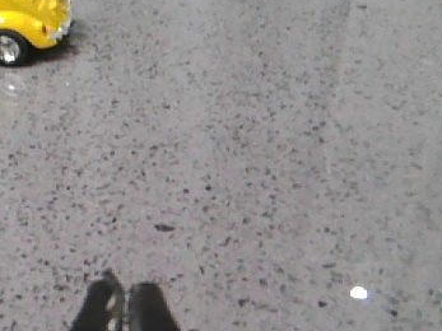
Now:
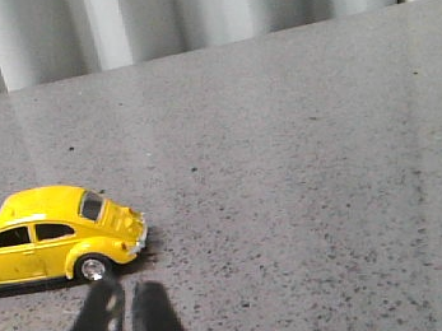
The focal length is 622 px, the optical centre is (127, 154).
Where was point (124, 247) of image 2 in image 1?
[44, 30]
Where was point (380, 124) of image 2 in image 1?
out of view
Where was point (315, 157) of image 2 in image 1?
out of view
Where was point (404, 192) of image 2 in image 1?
[346, 24]
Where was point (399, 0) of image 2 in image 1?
out of view
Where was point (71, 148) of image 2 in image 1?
out of view
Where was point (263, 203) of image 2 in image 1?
[200, 13]
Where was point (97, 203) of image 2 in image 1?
out of view
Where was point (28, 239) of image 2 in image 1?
out of view
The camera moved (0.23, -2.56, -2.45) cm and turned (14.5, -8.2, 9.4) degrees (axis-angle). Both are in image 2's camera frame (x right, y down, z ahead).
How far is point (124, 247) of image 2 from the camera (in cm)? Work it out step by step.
Match in image 1: (44, 30)
Lens distortion: small
Corrected for the turn = (44, 30) rotated by (-14.5, 8.2, -9.4) degrees = (128, 197)
Disparity in y = 197 - 247 = -50 px
Pixels from centre = 197 - 154 = 43 px
Depth = (focal length * move down - pixels from centre * move ahead) / disparity = (622 * (-2.56) - 43 * (-2.45)) / (-50) = (-1592.32 - (-105.35)) / (-50) = -1486.97 / (-50) = 29.7 cm
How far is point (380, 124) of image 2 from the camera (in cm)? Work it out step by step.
Match in image 1: out of view, so can't triangulate
Estimated depth: about 37.6 cm
